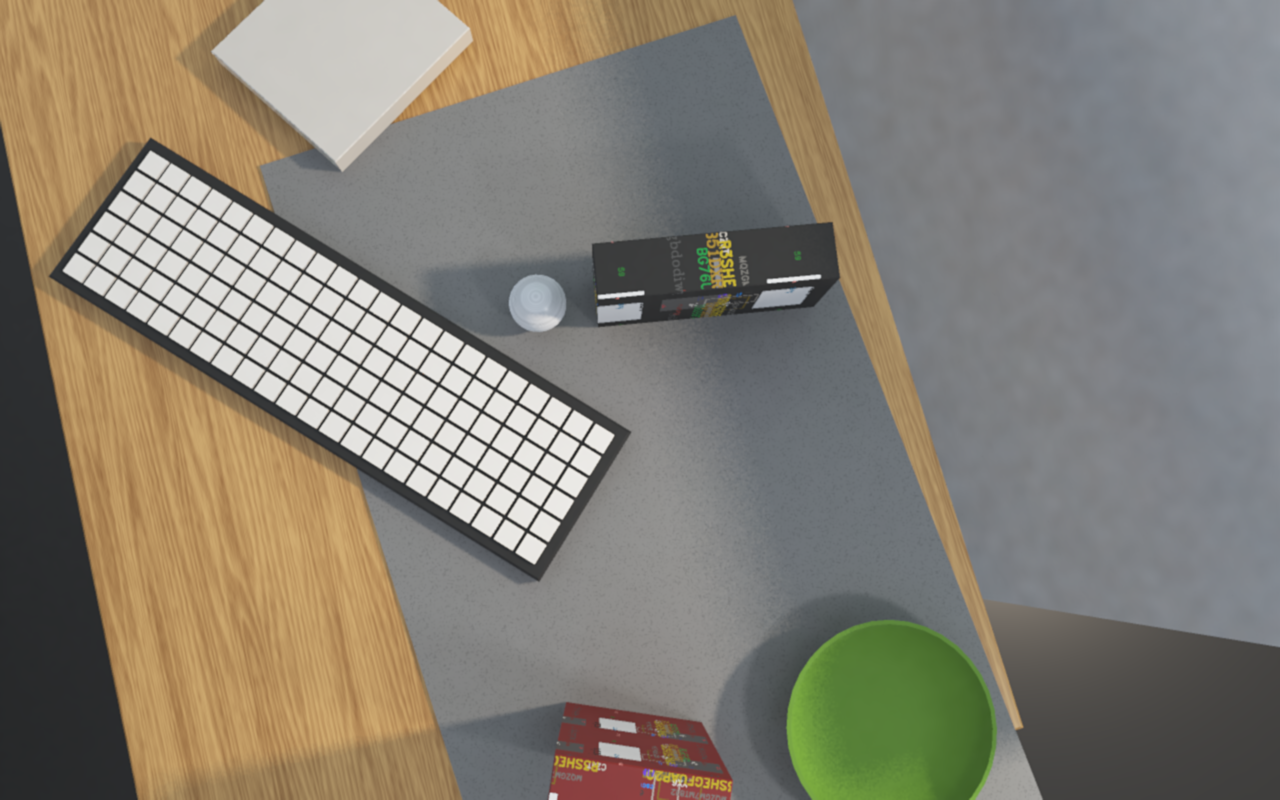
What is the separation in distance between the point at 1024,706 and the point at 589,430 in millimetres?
1181

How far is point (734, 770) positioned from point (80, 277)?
0.607 meters

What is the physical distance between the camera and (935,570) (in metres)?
0.743

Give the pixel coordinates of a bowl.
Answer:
(891, 717)

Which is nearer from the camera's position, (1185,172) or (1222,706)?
(1185,172)

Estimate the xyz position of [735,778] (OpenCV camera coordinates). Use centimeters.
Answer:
(7.0, 27.6, 71.6)

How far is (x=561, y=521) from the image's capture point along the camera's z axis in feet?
2.373

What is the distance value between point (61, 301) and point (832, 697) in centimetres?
65.4

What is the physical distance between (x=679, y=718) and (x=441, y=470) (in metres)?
0.253

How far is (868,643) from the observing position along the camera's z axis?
72.0cm

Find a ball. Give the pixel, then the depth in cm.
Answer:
[537,303], 71.7 cm

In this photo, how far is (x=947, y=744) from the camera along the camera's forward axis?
0.716 meters

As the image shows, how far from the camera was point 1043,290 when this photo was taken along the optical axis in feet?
3.302

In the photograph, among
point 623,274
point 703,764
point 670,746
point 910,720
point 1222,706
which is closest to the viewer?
point 703,764

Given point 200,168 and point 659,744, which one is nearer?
point 659,744

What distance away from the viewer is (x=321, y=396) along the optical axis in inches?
28.60

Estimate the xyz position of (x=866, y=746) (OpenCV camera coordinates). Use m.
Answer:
(0.166, 0.254, 0.719)

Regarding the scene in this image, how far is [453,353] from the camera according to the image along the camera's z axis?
2.410 ft

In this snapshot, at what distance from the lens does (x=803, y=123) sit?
79.1 centimetres
